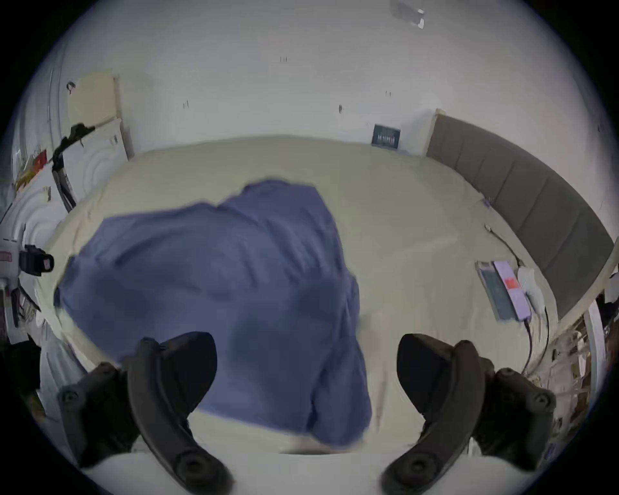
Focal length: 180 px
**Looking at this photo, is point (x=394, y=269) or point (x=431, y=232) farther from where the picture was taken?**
point (x=431, y=232)

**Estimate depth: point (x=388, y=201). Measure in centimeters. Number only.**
42.5

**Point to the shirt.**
(x=218, y=285)

